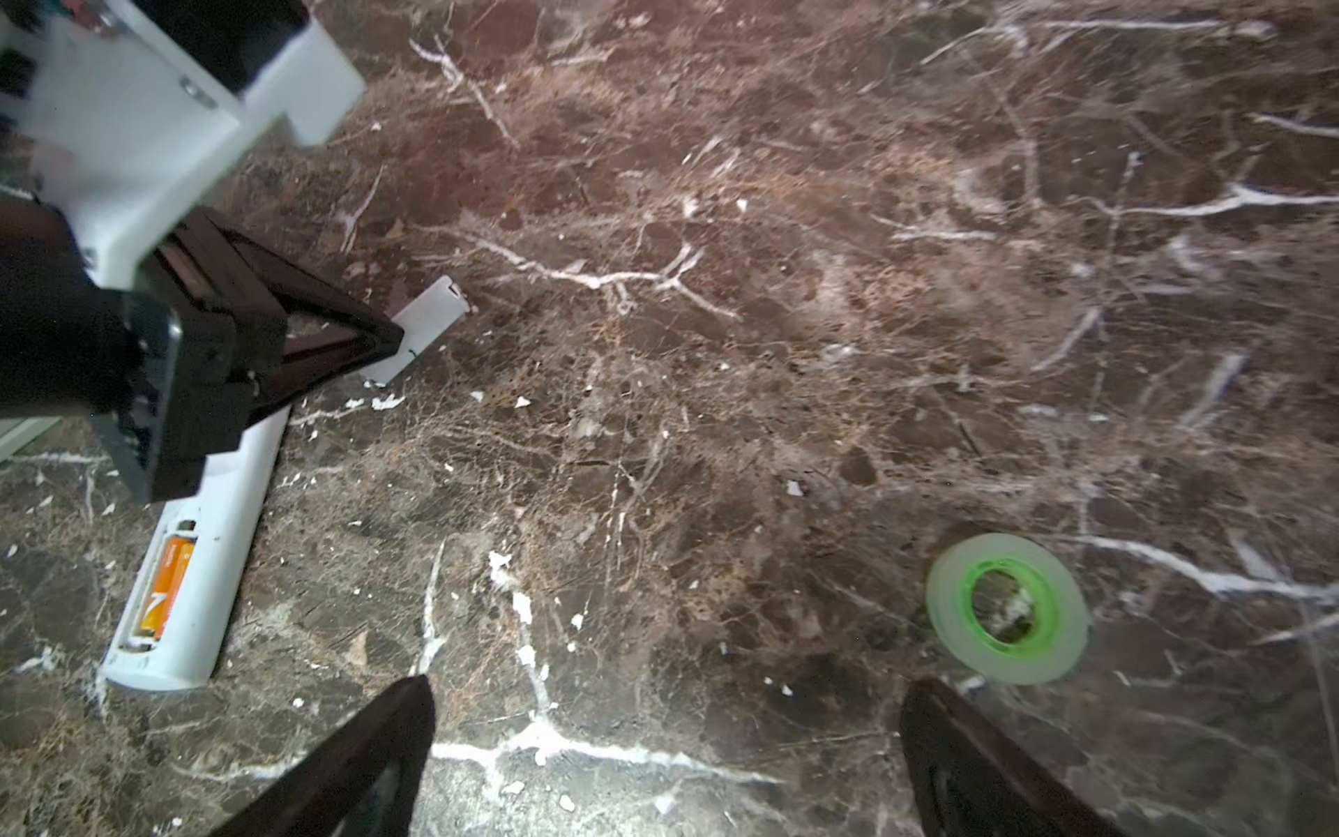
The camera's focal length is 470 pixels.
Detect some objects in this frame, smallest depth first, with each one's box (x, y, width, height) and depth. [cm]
green tape roll: [926, 533, 165, 151]; 17.1 cm
orange battery: [137, 536, 58, 103]; 24.6 cm

